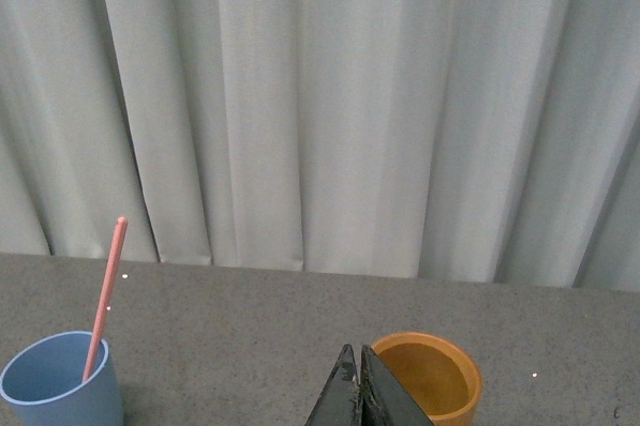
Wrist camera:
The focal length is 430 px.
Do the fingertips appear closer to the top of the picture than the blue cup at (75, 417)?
Yes.
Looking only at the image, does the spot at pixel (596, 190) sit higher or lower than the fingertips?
The spot at pixel (596, 190) is higher in the image.
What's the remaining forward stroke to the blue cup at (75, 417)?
14.8 cm in the pointing direction.
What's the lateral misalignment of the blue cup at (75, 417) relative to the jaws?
It comes to 19.3 cm to the left.
